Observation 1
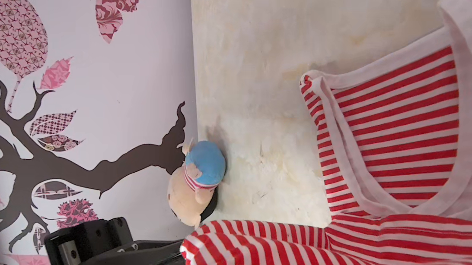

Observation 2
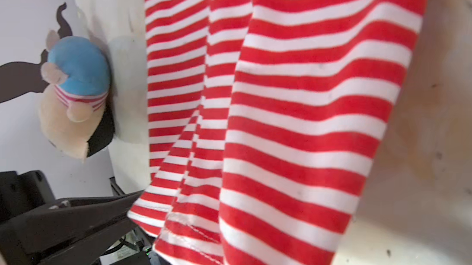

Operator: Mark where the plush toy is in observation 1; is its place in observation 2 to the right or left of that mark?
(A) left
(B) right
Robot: (A) left
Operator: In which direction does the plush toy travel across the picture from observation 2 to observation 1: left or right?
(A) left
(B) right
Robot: (B) right
